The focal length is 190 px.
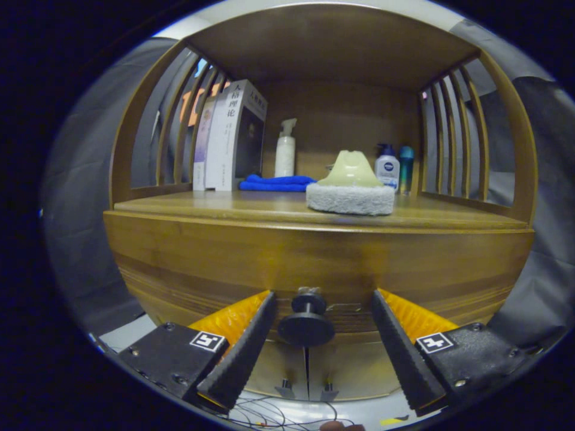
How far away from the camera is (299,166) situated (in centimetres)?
46.9

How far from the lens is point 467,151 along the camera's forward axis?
0.675ft

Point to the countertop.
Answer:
(251, 206)

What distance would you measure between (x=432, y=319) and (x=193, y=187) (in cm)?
43.5

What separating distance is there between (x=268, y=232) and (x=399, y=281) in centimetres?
10.8

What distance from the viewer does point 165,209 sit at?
15.4 cm

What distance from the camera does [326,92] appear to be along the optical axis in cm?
41.1

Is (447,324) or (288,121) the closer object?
(447,324)

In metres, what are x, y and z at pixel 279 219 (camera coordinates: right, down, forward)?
(-0.006, 0.004, 0.135)

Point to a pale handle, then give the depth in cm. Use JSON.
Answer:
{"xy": [351, 172], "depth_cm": 13.9}

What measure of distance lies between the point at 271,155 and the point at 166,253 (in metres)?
0.39

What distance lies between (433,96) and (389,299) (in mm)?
511

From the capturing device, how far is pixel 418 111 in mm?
359

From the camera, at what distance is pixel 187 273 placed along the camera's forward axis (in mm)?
154

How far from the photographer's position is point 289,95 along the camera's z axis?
430 millimetres

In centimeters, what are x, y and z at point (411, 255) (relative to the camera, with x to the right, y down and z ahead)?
(8.8, 3.4, 11.7)

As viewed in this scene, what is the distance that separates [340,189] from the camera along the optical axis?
133 millimetres

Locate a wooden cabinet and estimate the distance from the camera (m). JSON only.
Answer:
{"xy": [317, 263], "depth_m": 0.130}

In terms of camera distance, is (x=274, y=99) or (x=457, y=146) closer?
(x=457, y=146)

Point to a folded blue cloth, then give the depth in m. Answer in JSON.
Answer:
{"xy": [277, 182], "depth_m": 0.347}

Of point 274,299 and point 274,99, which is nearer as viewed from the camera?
point 274,299

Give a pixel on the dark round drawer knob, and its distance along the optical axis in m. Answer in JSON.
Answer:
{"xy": [306, 324], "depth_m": 0.101}
